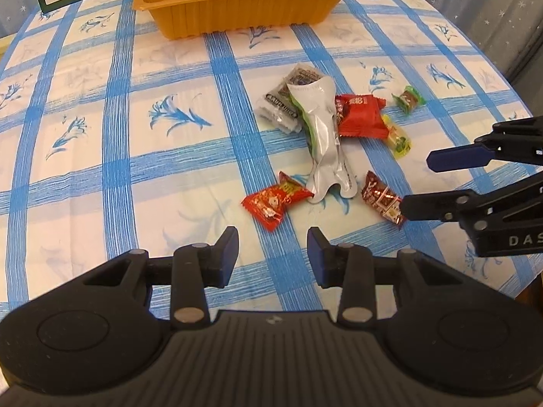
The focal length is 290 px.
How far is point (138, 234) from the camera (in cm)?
19.9
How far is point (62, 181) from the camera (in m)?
0.21
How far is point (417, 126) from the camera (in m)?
0.29
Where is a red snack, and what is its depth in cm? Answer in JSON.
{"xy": [267, 205], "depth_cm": 21.1}
